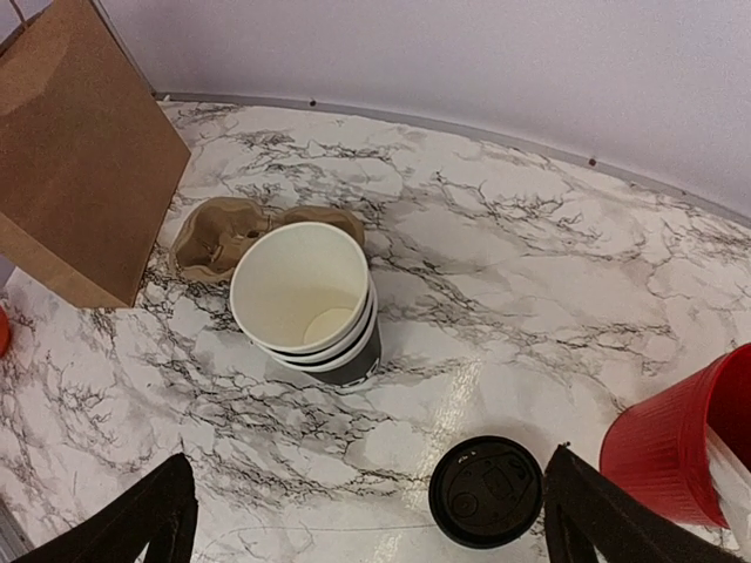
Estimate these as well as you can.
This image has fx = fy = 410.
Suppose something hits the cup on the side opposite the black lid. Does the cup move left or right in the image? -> right
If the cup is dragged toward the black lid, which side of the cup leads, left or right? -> right
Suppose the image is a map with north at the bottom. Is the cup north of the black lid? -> no
